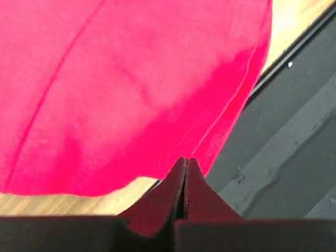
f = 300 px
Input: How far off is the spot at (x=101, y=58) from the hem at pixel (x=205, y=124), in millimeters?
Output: 95 millimeters
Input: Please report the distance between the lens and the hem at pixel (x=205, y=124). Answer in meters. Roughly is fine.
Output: 0.24 meters
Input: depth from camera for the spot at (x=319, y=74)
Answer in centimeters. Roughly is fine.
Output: 26 centimeters
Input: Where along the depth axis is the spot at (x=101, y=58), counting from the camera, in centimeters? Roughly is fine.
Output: 24 centimeters
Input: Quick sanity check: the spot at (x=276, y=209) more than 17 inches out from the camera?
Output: no
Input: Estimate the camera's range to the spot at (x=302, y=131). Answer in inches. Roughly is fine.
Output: 11 inches
